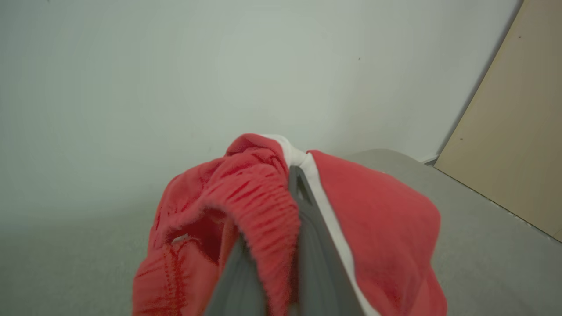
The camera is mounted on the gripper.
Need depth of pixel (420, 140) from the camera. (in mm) 931 millimeters
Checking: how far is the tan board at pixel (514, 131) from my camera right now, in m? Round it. 0.85 meters
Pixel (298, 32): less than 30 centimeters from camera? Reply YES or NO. NO
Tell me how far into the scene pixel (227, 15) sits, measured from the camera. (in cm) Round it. 34 centimeters
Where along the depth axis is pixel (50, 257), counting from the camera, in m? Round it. 0.23 meters
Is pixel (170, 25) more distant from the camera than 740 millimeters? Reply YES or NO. NO
